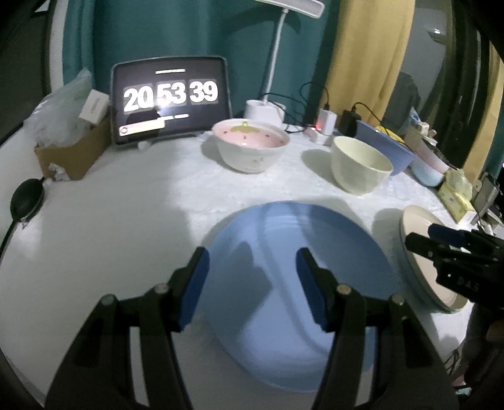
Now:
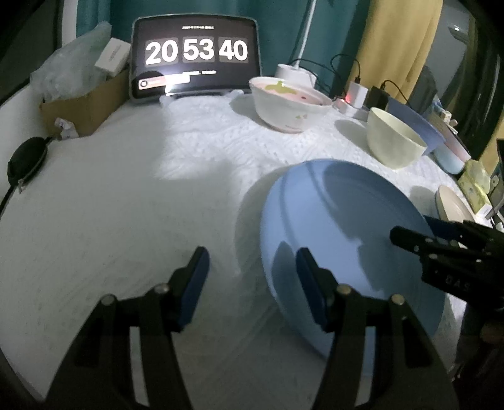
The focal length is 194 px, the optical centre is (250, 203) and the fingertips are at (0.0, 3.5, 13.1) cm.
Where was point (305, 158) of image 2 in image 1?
[261, 199]
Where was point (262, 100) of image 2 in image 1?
[223, 147]
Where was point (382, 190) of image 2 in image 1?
[335, 224]
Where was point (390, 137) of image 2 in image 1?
[351, 168]
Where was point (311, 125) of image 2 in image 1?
[273, 163]
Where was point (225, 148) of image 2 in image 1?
[189, 195]
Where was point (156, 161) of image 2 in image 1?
[134, 207]
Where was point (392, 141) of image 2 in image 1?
[354, 171]
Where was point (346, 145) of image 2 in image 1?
[309, 177]
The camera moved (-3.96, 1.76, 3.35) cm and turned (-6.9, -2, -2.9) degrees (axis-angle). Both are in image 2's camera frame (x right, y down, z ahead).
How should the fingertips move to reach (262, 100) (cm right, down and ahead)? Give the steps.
Same point in image 1: (223, 147)
Lens distortion: too large to triangulate
Depth: about 21.4 cm
Right of the camera: about 1.5 cm
Down from the camera: about -12.6 cm
Offset = (right, down, depth) - fingertips = (1.5, -12.6, 21.4) - (0.0, 3.5, 13.1) = (1.5, -16.1, 8.3) cm
Would the fingertips close on that exact spot? no
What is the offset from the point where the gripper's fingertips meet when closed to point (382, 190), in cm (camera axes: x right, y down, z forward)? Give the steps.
Same point in image 1: (335, 224)
Lens distortion: too large to triangulate
Depth: about 17.9 cm
Right of the camera: about 14.8 cm
Down from the camera: about -1.5 cm
Offset = (right, down, depth) - fingertips = (14.8, -1.5, 17.9) - (0.0, 3.5, 13.1) = (14.8, -5.0, 4.8) cm
Would the fingertips close on that exact spot? no
